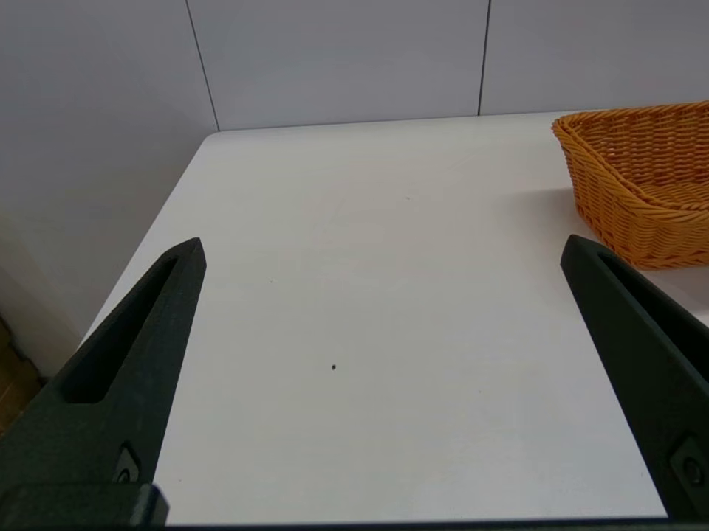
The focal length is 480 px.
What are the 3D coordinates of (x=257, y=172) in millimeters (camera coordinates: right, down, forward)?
(-123, -118, 605)

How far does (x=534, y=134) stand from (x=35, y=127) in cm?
71.5

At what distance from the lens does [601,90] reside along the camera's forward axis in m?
0.687

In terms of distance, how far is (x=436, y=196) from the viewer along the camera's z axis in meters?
0.542

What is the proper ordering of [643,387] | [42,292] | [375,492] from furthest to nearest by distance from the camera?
1. [42,292]
2. [375,492]
3. [643,387]

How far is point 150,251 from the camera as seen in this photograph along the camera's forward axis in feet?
1.614

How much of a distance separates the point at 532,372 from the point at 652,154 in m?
0.318

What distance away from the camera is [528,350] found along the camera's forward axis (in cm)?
36.9

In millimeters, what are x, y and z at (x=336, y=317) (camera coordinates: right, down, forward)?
(-15, 44, 405)

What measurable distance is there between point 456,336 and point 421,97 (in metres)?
0.429

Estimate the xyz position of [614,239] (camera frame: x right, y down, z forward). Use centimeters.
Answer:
(23.9, -2.4, 43.5)

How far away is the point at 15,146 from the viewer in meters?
0.712

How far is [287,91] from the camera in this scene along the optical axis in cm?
68.1

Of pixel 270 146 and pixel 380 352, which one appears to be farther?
pixel 270 146

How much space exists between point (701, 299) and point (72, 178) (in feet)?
2.736

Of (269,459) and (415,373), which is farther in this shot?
(415,373)

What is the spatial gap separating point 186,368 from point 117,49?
1.599ft

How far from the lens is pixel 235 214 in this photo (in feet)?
1.755

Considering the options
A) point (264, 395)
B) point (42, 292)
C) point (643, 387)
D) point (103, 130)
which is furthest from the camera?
point (42, 292)

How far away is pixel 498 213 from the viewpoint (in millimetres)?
513

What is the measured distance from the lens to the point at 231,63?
0.653 metres

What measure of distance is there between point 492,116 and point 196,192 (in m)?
0.434

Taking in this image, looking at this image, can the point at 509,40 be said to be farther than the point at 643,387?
Yes
